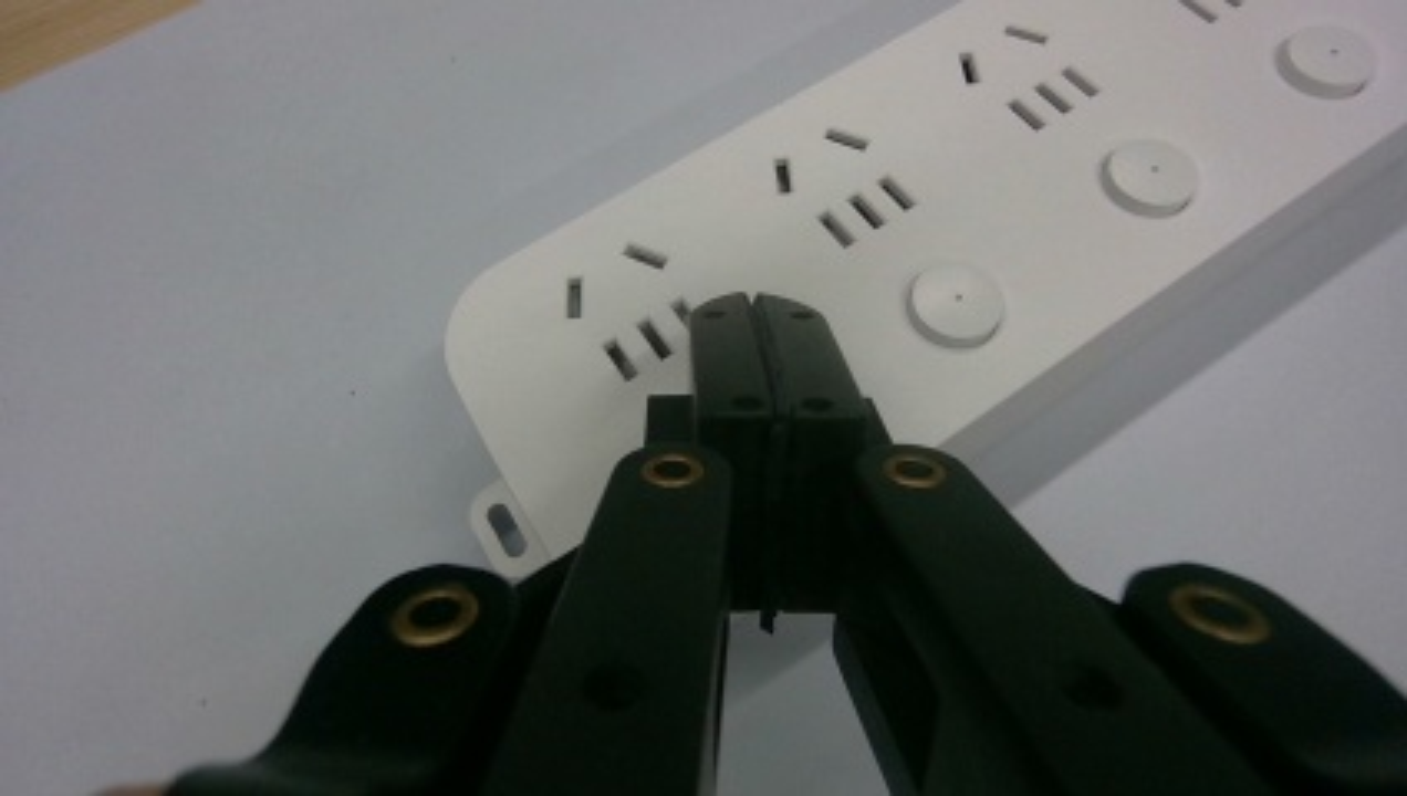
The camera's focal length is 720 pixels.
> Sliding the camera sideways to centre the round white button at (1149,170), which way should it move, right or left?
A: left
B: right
B: right
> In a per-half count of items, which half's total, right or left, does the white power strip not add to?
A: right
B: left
B: left
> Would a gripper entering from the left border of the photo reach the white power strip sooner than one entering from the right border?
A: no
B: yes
A: no
